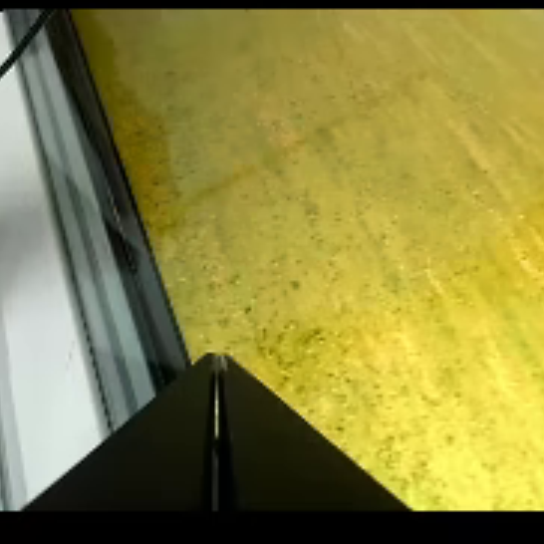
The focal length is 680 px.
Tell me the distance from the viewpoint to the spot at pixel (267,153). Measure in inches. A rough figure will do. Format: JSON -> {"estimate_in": 22}
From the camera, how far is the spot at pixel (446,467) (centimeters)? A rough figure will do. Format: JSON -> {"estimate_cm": 38}
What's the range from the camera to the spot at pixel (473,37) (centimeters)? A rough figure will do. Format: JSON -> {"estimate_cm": 56}
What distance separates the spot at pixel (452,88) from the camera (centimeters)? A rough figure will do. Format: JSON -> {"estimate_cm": 54}
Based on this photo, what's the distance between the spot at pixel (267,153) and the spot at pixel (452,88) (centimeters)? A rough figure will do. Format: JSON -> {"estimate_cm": 15}
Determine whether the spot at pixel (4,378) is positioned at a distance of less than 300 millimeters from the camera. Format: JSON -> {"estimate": false}
